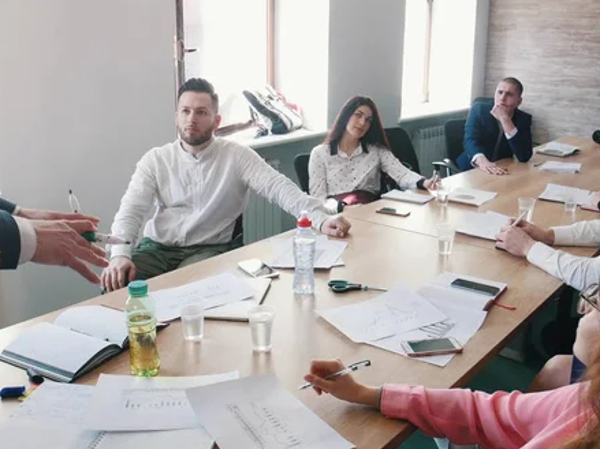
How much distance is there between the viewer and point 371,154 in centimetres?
358

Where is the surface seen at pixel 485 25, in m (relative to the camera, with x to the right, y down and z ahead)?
(1.79, -1.92, 5.92)

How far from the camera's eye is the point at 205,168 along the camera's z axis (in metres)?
2.87

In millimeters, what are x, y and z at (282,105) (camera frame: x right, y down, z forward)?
(-121, -816, 4285)

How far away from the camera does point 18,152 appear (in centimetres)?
278

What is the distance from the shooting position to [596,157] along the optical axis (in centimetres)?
406

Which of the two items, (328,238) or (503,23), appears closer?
(328,238)

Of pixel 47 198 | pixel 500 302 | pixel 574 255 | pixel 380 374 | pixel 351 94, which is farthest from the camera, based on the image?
pixel 351 94

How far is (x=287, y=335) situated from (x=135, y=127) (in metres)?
1.91

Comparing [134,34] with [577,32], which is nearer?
[134,34]

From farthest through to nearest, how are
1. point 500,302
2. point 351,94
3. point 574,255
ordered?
point 351,94 → point 574,255 → point 500,302

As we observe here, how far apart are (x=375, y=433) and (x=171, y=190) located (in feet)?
6.23

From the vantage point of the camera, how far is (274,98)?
4.30 meters

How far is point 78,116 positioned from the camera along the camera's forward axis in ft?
9.68

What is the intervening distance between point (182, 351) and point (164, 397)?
0.23 metres

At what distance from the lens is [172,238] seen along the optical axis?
2.83 metres

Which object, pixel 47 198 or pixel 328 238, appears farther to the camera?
pixel 47 198

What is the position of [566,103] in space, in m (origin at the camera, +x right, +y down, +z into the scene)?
(2.44, -1.11, 5.59)

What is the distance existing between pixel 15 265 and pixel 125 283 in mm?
1169

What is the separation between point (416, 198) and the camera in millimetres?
3001

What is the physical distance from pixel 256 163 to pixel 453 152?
2170mm

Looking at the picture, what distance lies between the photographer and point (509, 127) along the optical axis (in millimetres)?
3954

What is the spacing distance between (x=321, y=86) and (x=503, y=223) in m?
2.10
